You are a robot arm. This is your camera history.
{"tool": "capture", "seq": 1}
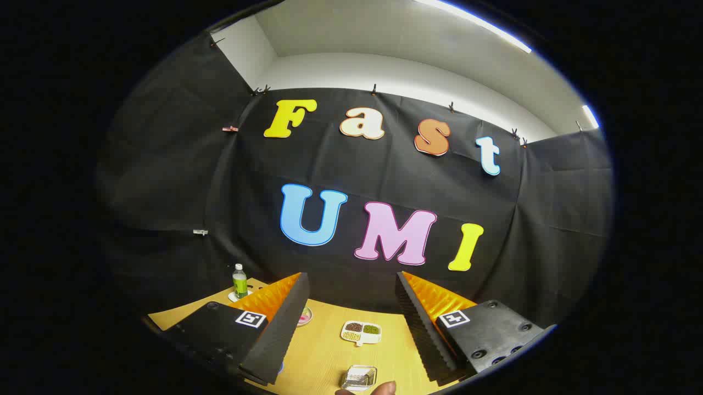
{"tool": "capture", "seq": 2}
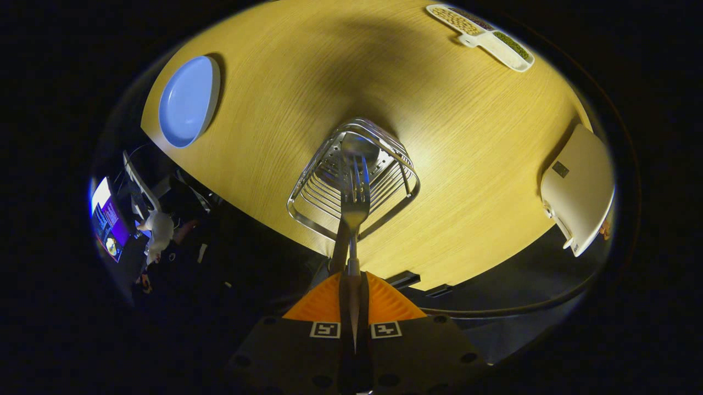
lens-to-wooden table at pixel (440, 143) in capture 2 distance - 0.176 m
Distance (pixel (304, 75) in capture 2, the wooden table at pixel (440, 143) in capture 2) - 0.175 m
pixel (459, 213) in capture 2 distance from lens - 0.232 m
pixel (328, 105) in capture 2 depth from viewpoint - 0.166 m
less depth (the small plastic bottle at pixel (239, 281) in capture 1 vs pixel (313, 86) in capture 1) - The small plastic bottle at pixel (239, 281) in capture 1
